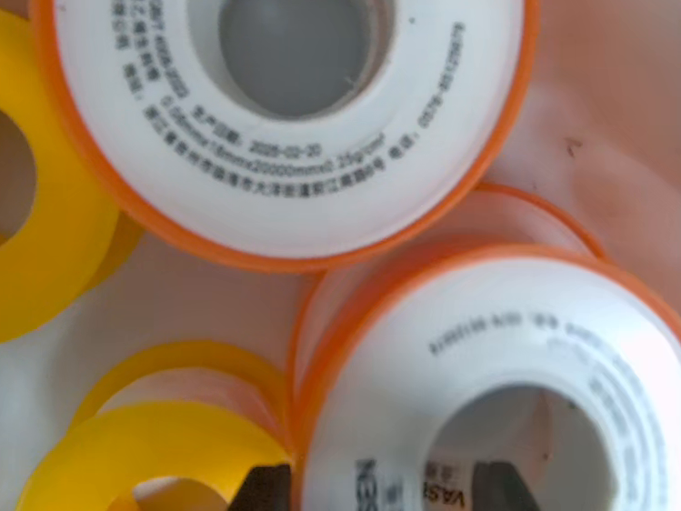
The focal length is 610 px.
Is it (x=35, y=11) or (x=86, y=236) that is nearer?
(x=35, y=11)

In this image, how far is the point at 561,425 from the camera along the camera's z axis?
0.362ft

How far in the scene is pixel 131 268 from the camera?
0.141 meters

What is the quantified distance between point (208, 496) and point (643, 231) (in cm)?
10.8

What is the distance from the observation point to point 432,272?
0.095 m

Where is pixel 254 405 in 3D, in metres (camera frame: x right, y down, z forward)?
(-0.017, 0.027, 0.129)

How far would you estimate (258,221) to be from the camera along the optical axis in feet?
0.299

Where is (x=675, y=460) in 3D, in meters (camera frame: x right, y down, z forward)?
(0.054, 0.030, 0.101)

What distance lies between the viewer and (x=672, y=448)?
101 mm

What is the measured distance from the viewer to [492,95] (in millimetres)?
87

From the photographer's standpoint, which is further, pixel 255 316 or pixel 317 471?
pixel 255 316

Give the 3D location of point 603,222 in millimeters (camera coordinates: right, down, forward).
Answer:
(54, -7, 124)

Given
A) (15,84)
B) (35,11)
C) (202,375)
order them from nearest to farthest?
(35,11) < (15,84) < (202,375)

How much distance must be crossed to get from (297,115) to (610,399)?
6.5 cm

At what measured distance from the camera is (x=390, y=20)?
0.284ft

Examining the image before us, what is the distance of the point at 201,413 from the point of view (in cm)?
12.2

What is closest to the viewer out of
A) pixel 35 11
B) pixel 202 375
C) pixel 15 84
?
pixel 35 11

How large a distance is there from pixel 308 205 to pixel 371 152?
0.46 inches

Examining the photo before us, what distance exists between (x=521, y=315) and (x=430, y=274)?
0.052ft

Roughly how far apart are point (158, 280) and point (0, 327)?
3.3 cm

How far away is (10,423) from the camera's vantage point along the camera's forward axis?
145mm

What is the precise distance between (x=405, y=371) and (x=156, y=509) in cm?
8.0

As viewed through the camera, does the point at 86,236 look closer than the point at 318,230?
No
